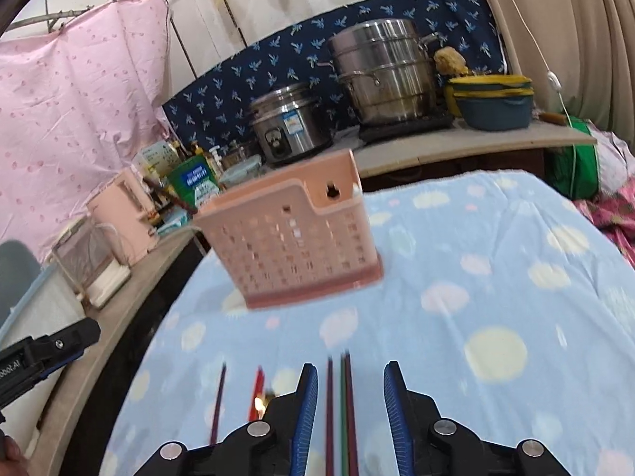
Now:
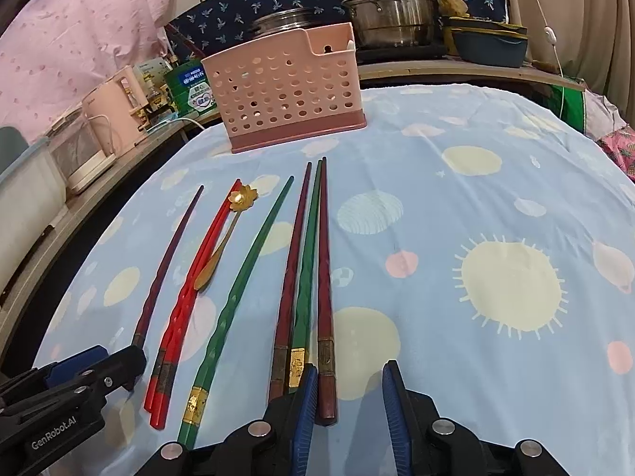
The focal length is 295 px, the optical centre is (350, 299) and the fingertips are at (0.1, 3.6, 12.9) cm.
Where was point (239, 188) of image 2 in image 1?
[263, 390]
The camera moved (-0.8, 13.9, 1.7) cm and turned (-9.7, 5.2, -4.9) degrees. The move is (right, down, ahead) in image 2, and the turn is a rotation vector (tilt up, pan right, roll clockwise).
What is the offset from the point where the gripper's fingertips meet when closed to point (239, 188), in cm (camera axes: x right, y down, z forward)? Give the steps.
In image 1: (263, 390)
Lens distortion: too large to triangulate
Estimated depth ≈ 24.4 cm
Right of the camera ≈ -10.2 cm
Down from the camera ≈ -10.3 cm
From the fingertips = (right, down, depth) − fingertips = (-10.2, -10.3, 24.4) − (0.1, 3.6, 12.9) = (-10.3, -13.9, 11.5) cm
If I closed now, would that point be between the fingertips? no
